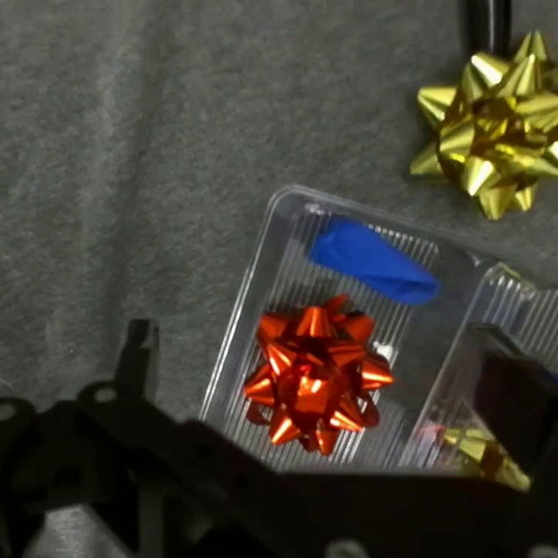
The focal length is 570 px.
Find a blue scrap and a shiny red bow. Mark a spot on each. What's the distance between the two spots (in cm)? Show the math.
Blue scrap: at (372, 260), depth: about 23.9 cm
Shiny red bow: at (316, 380), depth: about 23.4 cm
Offset in the image plane: about 5.5 cm
Depth offset = 23.9 - 23.4 = 0.5 cm
Total distance = sqrt(offset in the image plane^2 + depth offset^2) = sqrt(5.5^2 + 0.5^2) = 5.5 cm
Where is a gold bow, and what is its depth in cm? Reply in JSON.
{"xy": [508, 129], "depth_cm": 22.1}
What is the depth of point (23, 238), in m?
0.244
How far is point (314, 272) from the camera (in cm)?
25.4
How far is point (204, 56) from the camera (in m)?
0.227
